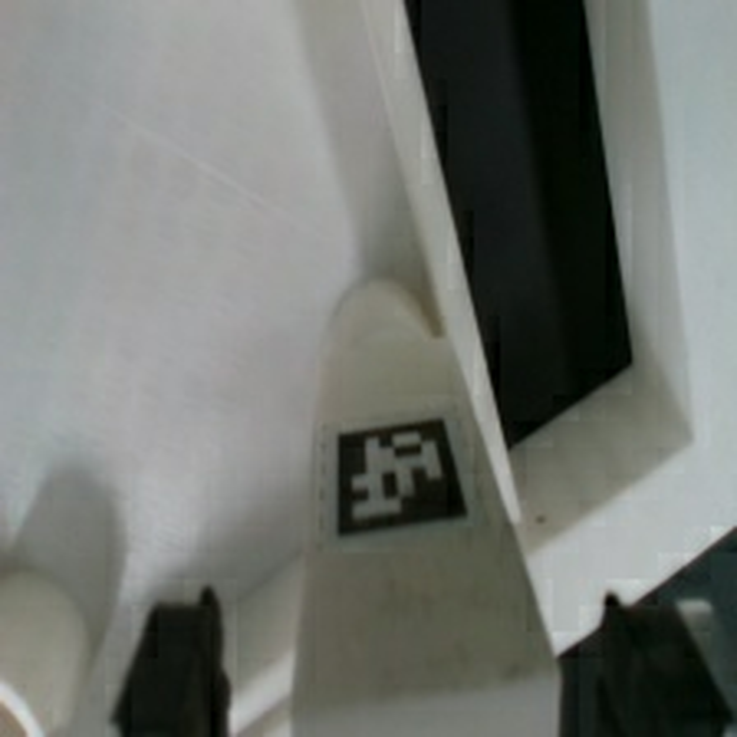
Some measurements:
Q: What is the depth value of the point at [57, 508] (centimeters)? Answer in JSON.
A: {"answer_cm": 14.8}
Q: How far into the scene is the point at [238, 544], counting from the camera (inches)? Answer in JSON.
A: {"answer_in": 6.0}
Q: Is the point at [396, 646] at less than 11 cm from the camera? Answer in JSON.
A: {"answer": true}
